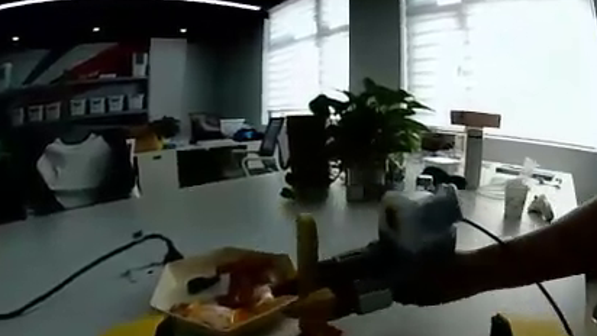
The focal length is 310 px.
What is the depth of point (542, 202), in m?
0.69
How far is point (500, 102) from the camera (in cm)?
200.0
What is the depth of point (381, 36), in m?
2.56
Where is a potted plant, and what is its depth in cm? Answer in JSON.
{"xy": [373, 128], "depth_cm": 89.0}
